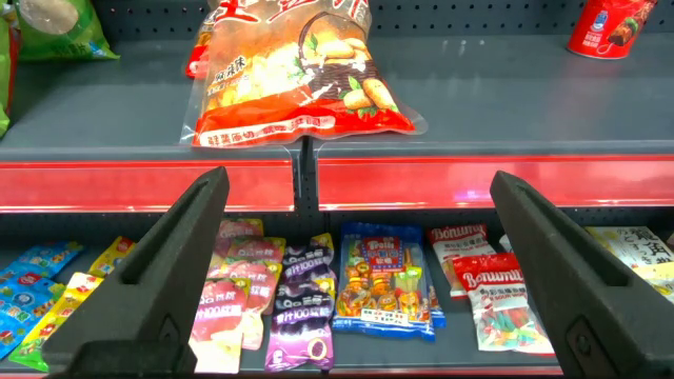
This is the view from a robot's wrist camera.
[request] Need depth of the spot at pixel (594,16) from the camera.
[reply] approx. 41.2 centimeters
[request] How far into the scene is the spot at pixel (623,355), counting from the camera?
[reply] approx. 6.9 centimeters
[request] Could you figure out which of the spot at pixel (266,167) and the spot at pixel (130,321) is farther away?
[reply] the spot at pixel (266,167)
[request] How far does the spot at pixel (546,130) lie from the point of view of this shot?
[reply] approx. 29.4 centimeters
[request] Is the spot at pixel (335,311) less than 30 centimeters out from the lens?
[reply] no
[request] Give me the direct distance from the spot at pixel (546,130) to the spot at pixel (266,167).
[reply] approx. 23.4 centimeters
